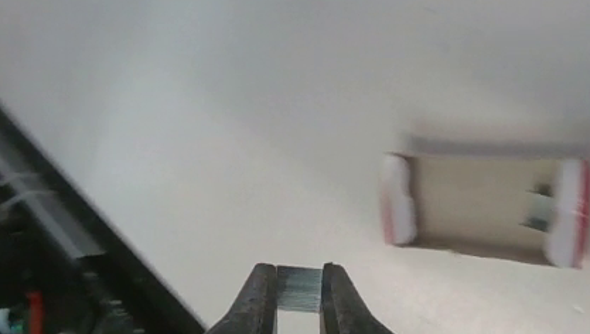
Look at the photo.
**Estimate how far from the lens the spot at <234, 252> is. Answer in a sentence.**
It's 32.3cm away.

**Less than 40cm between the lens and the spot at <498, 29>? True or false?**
true

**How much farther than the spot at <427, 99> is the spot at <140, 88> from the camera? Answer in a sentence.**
I'd say 13.0cm.

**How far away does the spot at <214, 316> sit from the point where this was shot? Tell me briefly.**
33.5cm or so.

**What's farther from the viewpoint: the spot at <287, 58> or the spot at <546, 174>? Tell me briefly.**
Probably the spot at <287, 58>.

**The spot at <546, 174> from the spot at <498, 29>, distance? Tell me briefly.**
Approximately 5.7cm.

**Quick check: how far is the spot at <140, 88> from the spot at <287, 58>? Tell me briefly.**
12.1cm

